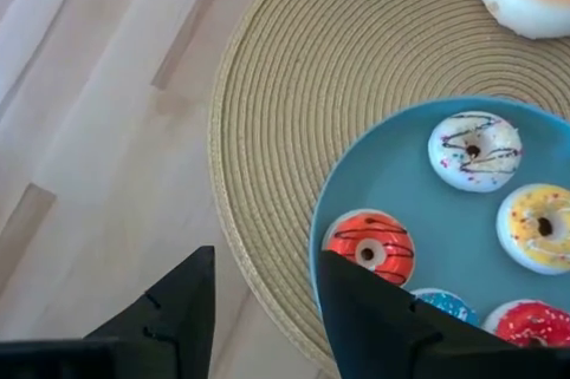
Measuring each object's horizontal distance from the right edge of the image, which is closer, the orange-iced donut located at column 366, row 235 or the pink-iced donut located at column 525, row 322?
the pink-iced donut

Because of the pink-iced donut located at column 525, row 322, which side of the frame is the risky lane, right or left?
right

